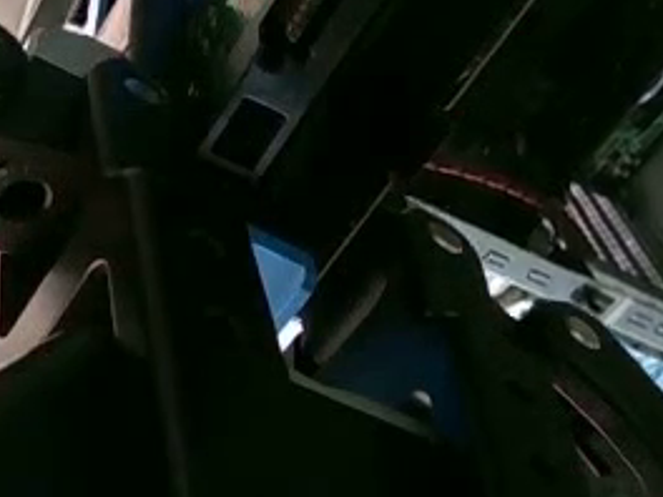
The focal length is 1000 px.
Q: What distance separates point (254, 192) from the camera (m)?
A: 0.124 m.
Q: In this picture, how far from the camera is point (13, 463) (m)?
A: 0.071 m.
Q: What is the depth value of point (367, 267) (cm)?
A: 12.9 cm.
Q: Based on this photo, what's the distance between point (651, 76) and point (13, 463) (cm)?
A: 45.6 cm.
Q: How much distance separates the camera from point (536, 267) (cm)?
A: 42.7 cm.
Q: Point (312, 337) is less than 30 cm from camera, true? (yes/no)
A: Yes.
